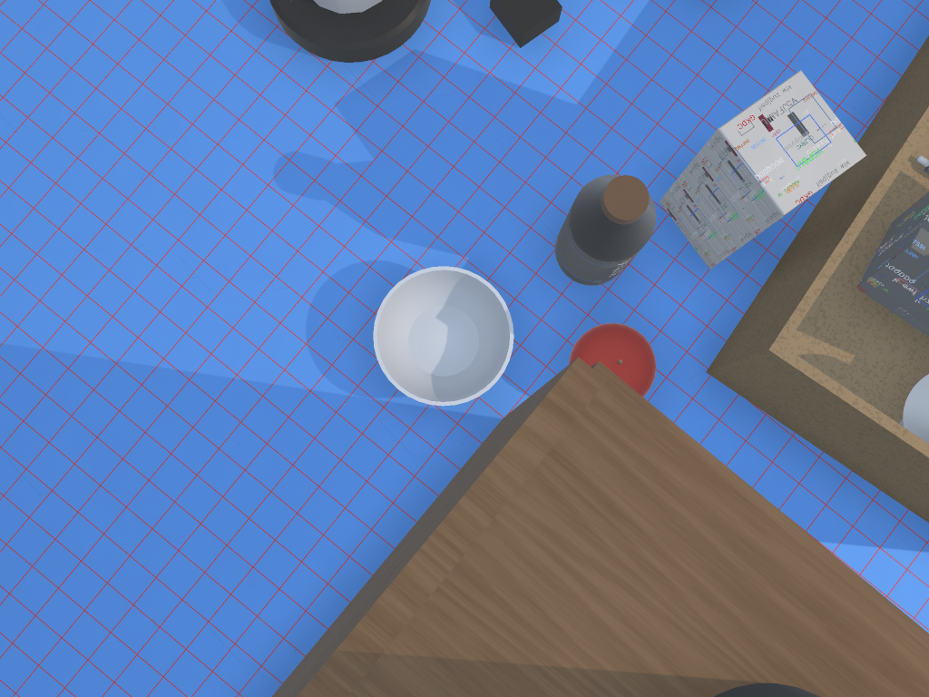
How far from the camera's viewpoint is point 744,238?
76.3 centimetres

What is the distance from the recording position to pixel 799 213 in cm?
87.8

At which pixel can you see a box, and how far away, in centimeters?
(759, 169), 68.2 centimeters

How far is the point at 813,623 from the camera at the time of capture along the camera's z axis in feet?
1.156

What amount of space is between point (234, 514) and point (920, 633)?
0.594m

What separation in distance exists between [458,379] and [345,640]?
0.507m

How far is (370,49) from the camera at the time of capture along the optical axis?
0.860 m

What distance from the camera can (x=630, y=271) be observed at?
870 millimetres

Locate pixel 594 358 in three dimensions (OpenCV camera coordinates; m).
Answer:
(0.098, 0.007, 0.804)

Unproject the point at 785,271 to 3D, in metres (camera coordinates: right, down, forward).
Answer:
(0.245, -0.058, 0.818)

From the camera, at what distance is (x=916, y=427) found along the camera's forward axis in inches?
30.45

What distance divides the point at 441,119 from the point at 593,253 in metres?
0.207

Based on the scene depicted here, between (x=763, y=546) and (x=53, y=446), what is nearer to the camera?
(x=763, y=546)

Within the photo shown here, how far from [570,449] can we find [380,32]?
58.0 cm

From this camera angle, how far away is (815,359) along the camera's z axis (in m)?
0.862

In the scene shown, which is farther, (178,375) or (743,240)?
(178,375)

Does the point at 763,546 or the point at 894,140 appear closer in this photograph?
the point at 763,546

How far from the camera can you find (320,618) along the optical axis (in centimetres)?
83.7
